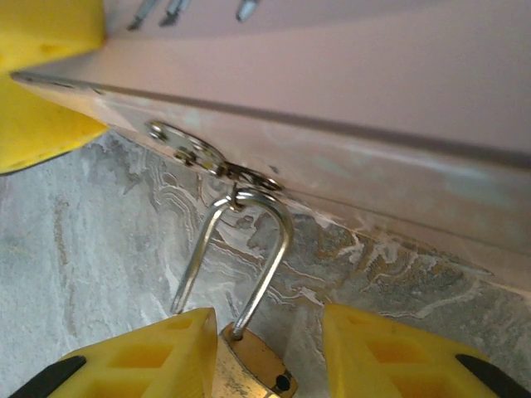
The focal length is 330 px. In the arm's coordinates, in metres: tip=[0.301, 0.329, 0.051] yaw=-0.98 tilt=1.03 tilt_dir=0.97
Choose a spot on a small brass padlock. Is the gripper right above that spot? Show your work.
Small brass padlock: at (250, 371)
Going straight down, the gripper lands at: (313, 328)
Gap right in the picture: about -0.016 m
Gap up in the picture: about -0.013 m
Picture right, in the arm's axes = (cos(yaw), sin(yaw)) = (cos(-0.98), sin(-0.98)) = (0.557, -0.830)
Picture up, in the arm's axes = (-sin(yaw), cos(yaw)) = (0.830, 0.557)
Move = gap right * picture right + gap up * picture up = -0.016 * (0.557, -0.830) + (-0.013) * (0.830, 0.557) = (-0.020, 0.006) m
Target = tip + move = (0.301, 0.329) + (-0.020, 0.006) = (0.281, 0.335) m
Length of the move = sqrt((-0.020)^2 + 0.006^2) = 0.021 m
Lined up (within 0.02 m)? 0.021 >= 0.02, so no
